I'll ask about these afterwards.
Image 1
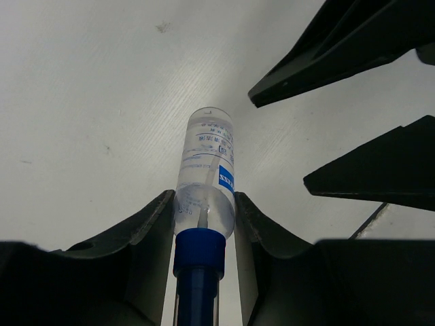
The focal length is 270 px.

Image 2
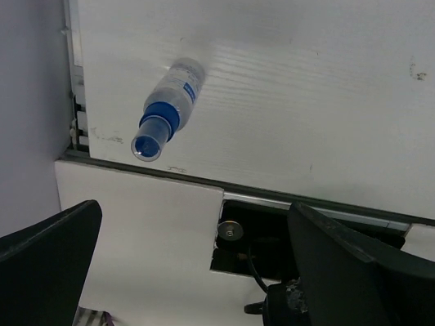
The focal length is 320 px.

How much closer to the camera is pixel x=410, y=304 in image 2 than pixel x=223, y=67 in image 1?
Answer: 318 millimeters
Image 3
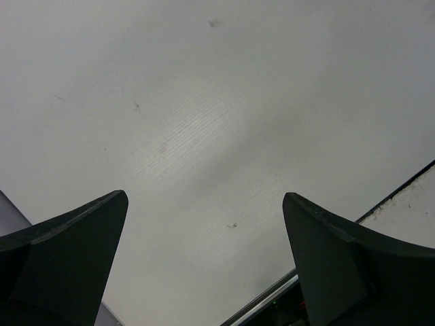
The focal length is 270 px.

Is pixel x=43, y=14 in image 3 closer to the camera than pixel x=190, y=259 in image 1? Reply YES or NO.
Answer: NO
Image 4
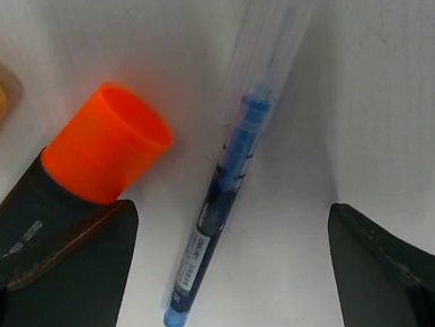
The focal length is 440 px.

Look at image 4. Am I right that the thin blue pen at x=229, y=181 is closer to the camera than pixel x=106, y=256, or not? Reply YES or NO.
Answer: NO
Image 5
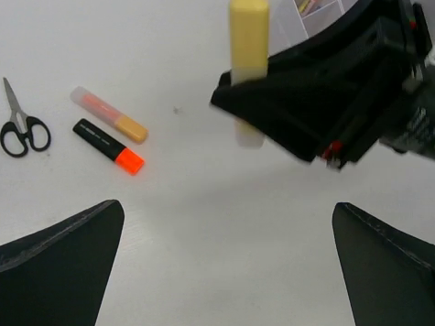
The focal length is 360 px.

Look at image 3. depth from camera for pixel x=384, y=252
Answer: 64 millimeters
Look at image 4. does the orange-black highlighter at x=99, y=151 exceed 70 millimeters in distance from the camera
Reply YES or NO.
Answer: YES
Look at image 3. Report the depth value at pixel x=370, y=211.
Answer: 497 millimeters
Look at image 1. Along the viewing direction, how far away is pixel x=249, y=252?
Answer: 81 millimeters
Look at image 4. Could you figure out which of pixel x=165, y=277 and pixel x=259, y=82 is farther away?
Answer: pixel x=165, y=277
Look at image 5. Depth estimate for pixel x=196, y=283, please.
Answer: 494 millimeters
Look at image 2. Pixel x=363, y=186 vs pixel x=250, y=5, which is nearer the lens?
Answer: pixel x=250, y=5
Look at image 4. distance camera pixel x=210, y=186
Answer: 151 millimeters
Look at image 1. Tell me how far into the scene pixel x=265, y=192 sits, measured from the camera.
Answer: 430 millimeters
